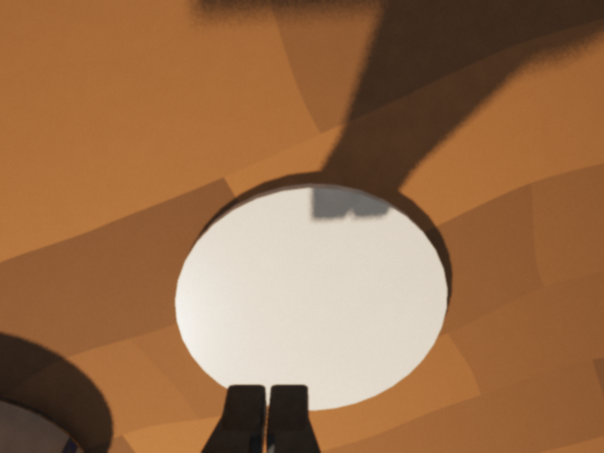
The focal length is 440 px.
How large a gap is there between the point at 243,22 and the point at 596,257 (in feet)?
0.47

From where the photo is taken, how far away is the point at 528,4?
11.8 cm

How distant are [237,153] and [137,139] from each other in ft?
0.10

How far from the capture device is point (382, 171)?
0.14m

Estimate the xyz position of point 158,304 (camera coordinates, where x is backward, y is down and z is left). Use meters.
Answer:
(-0.157, 0.028, 0.052)

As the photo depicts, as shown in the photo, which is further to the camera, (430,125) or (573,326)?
(573,326)

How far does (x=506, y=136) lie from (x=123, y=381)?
165 mm

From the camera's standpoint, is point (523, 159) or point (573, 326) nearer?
point (523, 159)

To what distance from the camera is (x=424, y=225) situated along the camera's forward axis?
147 mm

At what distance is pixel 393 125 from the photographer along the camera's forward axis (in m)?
0.13

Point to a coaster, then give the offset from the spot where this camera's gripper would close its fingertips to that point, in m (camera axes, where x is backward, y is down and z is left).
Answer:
[312,293], offset (-0.033, -0.023, -0.013)

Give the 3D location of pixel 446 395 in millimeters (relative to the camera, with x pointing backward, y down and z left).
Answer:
(-182, 71, -60)

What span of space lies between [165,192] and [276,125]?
41mm

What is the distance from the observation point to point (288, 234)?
0.14 meters

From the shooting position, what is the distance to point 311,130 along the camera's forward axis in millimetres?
131

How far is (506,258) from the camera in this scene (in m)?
0.15

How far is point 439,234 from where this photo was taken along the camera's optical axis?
0.15 meters
